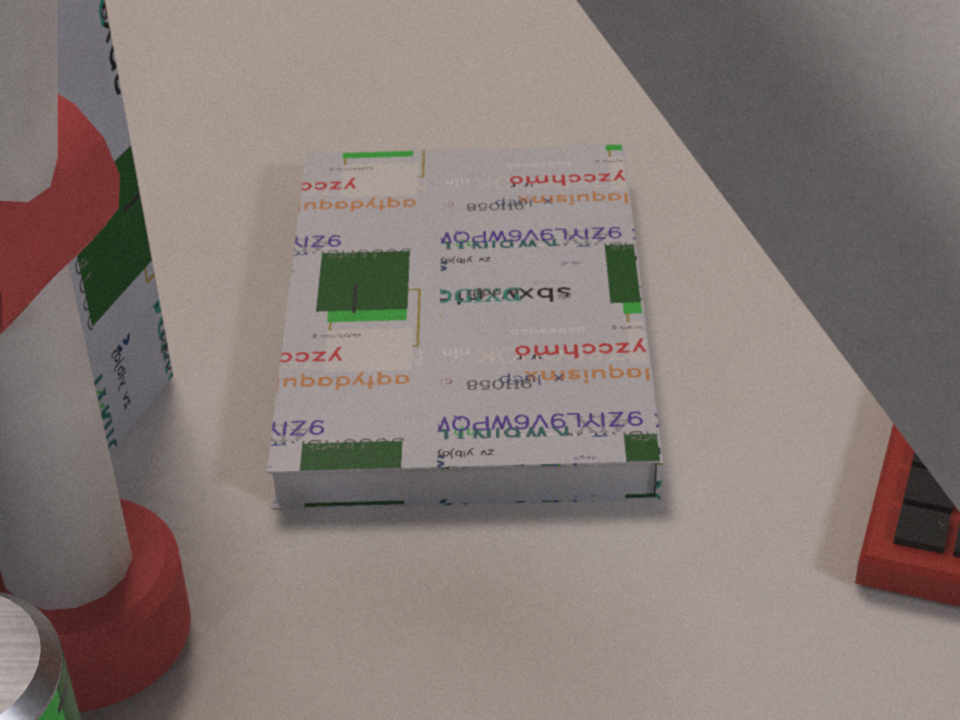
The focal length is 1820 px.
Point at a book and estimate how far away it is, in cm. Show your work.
Location: (465, 333)
Opposite edges: (284, 331), (645, 321)
Size in pixels = sqrt((645 - 284)^2 + (331 - 321)^2) = 361 px
True size: about 13.4 cm
Distance from the camera = focal length * true size / size in pixels = 1820 * 13.4 / 361 = 67.6 cm
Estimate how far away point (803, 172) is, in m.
0.19
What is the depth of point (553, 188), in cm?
74.4
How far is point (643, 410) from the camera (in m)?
0.64
